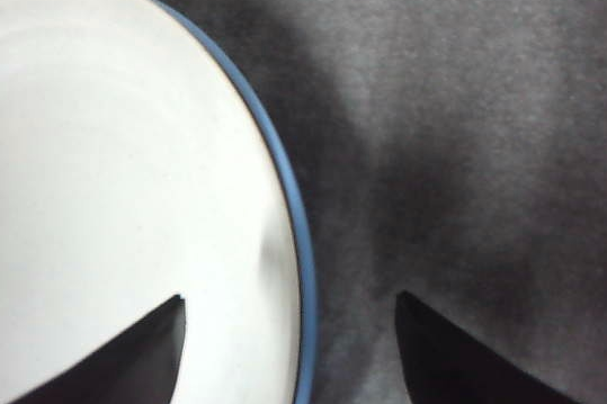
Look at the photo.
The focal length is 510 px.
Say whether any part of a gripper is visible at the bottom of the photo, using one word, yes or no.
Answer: Yes
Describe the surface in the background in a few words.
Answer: A dark grey, fabric-like surface
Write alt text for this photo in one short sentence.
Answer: A white dish with a blue rim sits on a dark grey surface, with two dark gripper fingers at the bottom edge.
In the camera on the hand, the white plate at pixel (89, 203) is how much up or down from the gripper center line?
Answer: 0.4 cm up.
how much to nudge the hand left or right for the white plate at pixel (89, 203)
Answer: 7.0 cm left to line up with the white plate at pixel (89, 203).
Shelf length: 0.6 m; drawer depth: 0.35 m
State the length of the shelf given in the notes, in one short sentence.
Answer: The shelf is 0.6 m long.
